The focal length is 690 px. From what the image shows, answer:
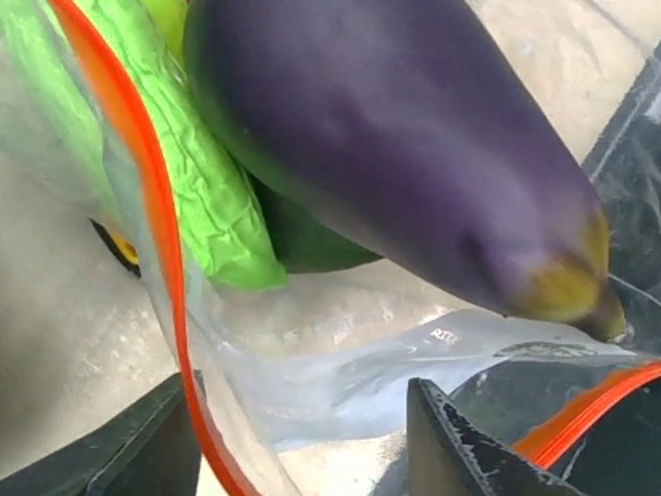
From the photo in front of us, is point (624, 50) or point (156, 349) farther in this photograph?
point (624, 50)

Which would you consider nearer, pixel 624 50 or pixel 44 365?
pixel 44 365

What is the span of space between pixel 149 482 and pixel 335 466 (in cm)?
22.8

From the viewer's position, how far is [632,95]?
0.380 meters

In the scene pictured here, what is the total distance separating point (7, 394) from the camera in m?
0.291

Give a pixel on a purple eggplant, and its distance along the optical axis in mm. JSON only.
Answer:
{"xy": [404, 128], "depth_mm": 163}

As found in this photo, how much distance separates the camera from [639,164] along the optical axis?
0.363 meters

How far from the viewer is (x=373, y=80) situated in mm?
164

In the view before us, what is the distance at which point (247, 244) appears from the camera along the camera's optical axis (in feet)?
0.670

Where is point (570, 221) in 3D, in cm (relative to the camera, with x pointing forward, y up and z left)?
(17.0, 0.6, -5.9)

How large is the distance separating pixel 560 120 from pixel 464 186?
0.768 ft

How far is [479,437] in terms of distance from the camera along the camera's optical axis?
0.342 ft

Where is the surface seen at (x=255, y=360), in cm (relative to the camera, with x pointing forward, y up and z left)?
(31.1, -5.1, 3.4)

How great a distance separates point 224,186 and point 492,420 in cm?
18.4

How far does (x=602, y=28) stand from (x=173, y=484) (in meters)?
0.366

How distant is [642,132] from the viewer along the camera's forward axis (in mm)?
372

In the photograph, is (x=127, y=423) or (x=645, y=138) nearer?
(x=127, y=423)

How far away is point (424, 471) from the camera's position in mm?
113
